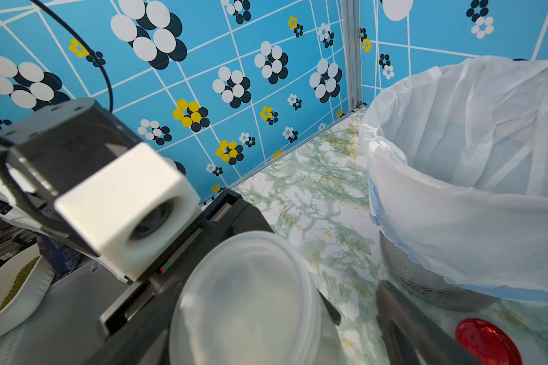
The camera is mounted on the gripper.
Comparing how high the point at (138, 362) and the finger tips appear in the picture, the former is lower.
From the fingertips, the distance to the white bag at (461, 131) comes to 38.2 centimeters.
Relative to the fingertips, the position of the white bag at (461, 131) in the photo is higher.
